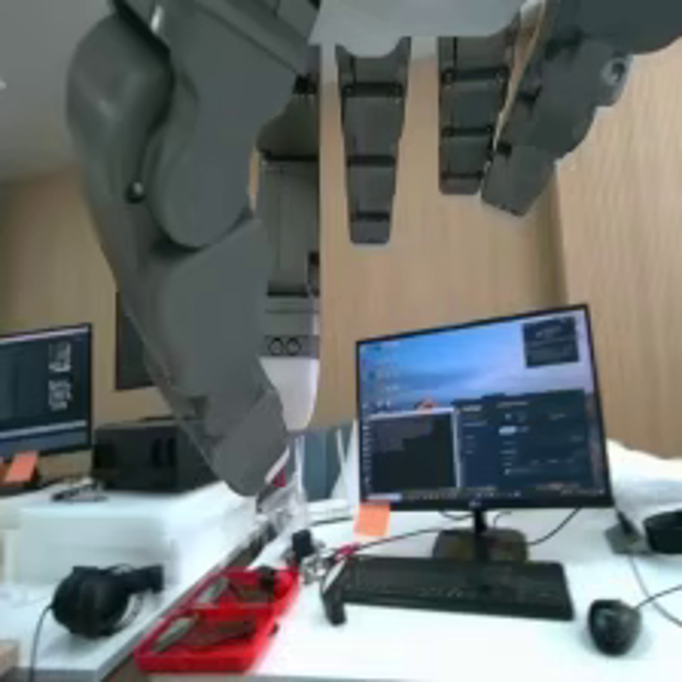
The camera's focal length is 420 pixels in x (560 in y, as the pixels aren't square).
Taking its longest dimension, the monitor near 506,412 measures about 20.7 in.
